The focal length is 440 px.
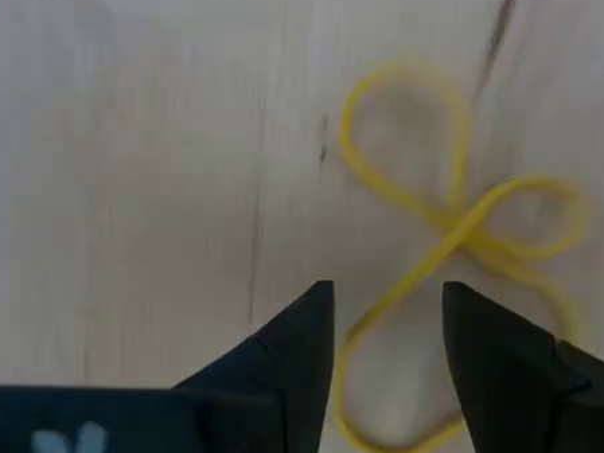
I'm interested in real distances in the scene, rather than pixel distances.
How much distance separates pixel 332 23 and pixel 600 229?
87 mm

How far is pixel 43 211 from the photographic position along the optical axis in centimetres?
13.1

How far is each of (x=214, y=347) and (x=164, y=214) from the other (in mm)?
41

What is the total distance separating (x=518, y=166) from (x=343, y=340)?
6.7cm

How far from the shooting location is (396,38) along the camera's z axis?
0.108 metres

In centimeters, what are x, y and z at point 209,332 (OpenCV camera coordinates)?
(-2.7, 3.1, 12.9)

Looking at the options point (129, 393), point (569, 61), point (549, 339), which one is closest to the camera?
point (129, 393)

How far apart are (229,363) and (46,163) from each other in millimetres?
96

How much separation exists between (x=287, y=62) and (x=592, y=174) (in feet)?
0.274

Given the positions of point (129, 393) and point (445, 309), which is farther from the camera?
point (445, 309)

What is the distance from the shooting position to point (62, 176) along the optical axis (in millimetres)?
128

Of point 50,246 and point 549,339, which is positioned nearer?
point 549,339

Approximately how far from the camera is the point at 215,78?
11.7 centimetres

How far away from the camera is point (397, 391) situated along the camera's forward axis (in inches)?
4.85

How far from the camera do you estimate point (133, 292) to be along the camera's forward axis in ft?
0.430

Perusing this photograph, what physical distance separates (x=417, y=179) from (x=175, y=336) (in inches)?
3.27

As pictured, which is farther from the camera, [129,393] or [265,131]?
[265,131]

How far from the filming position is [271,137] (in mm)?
117

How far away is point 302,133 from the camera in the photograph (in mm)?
116

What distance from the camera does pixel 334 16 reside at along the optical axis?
109mm

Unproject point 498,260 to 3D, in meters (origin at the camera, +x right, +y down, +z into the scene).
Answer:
(0.052, 0.009, 0.112)

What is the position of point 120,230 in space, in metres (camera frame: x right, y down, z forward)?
(-0.052, 0.001, 0.128)

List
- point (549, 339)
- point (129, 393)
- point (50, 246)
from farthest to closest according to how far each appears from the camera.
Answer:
point (50, 246) → point (549, 339) → point (129, 393)
